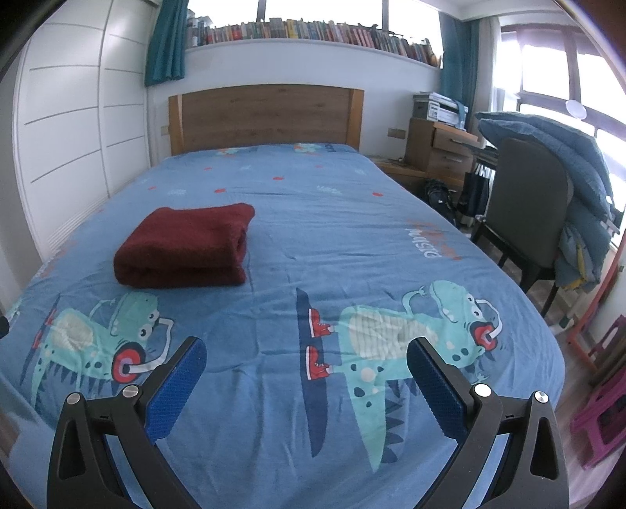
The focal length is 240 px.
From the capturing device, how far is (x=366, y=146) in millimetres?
1743

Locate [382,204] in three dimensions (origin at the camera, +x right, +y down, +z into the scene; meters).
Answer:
(0.226, -0.192, 0.697)

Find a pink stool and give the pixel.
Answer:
[603, 415]

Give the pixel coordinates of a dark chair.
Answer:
(520, 219)

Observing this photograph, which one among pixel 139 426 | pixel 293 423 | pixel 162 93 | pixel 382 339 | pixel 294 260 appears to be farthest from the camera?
pixel 162 93

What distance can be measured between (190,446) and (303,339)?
0.184 m

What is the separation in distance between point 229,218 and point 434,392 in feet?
1.234

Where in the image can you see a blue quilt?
(559,156)

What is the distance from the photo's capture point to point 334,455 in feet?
0.576

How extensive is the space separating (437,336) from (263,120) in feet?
5.773

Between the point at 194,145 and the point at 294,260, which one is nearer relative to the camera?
the point at 294,260

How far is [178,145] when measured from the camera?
4.950ft

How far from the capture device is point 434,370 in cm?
7.3

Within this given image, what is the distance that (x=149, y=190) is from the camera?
2.492ft

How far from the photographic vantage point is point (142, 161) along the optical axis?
1.432 m

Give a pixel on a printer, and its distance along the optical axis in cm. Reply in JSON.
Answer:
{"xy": [438, 107], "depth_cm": 133.0}

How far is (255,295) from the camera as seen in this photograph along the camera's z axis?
1.086ft

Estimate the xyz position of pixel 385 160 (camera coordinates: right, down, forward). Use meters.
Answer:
(0.608, -0.849, 1.717)

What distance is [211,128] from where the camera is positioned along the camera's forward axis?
1.481 m
